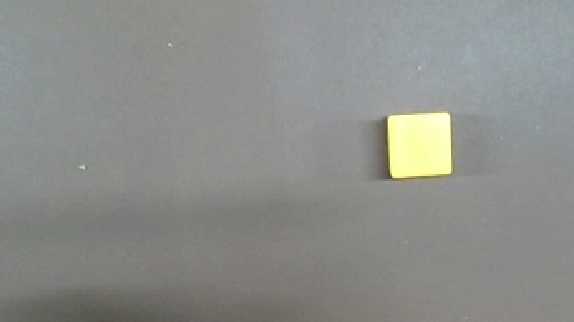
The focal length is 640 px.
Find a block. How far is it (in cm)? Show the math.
Location: (417, 136)
Opposite edges: (417, 112), (421, 177)
Size in the image = √((421 − 417)² + (177 − 112)²) = 65 px
Actual size ≈ 5.2 cm
Distance from the camera = focal length × actual size / size in the image = 640 × 5.2 / 65 = 51.2 cm
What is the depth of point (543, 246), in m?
0.58
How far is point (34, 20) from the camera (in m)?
0.54
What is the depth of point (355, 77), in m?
0.55
